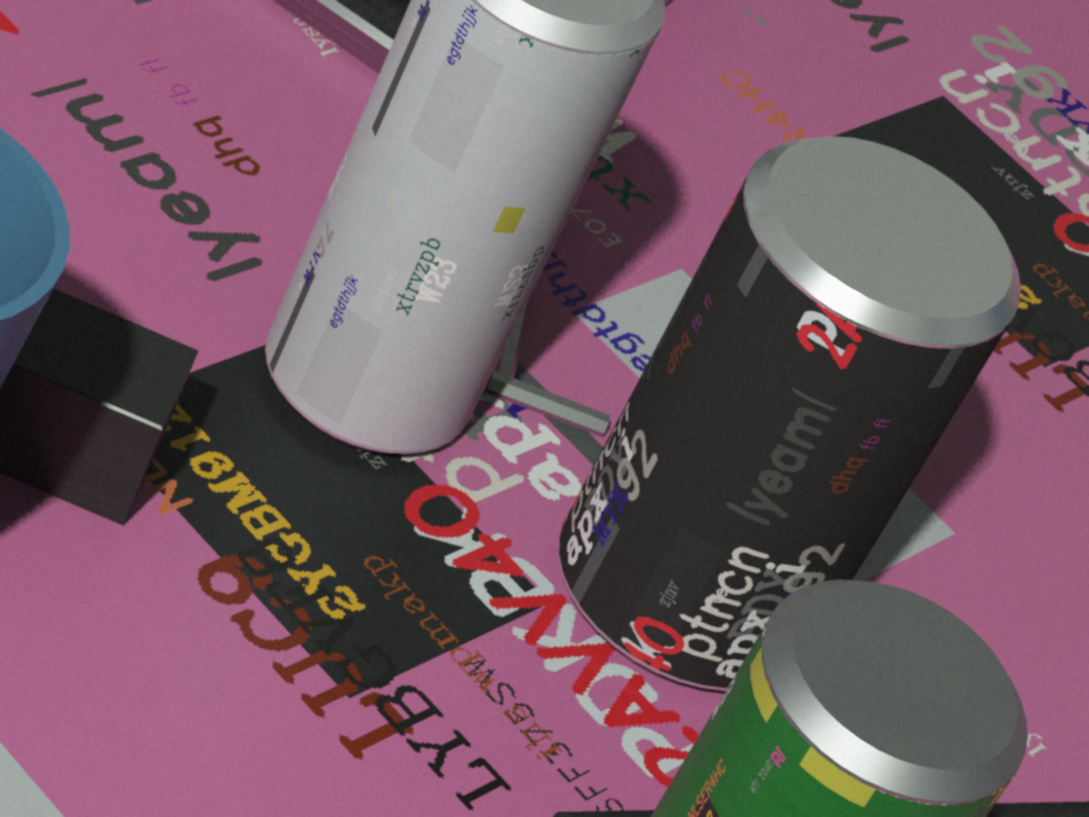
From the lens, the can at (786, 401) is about 75.0 centimeters away.
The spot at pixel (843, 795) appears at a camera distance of 61.8 centimeters.
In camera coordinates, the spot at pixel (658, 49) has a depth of 99.9 centimeters.
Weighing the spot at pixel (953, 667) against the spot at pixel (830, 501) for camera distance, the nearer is the spot at pixel (953, 667).
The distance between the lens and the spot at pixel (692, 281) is 77.5 centimeters.
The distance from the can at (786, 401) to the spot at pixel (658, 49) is 26.9 centimeters.
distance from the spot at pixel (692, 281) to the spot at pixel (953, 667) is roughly 16.1 centimeters
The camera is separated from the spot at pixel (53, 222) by 68.2 centimeters.
